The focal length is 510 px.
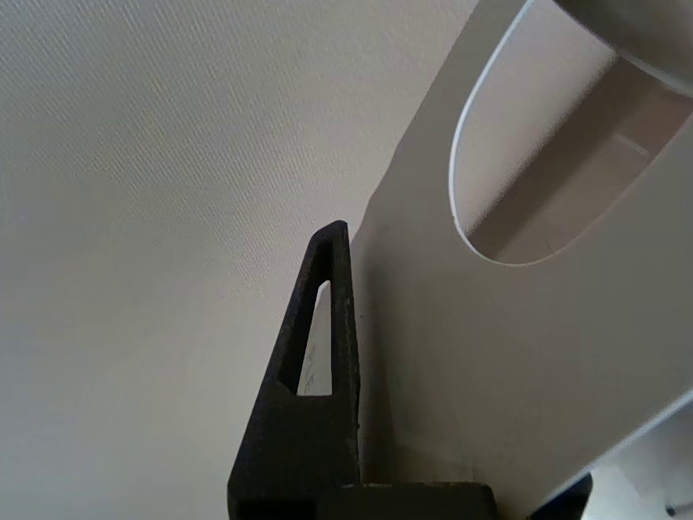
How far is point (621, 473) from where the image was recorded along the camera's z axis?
1.39 metres

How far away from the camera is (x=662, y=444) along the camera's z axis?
1.51 metres

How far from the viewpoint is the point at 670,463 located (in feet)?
4.86

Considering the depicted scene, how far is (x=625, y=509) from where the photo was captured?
4.377 ft
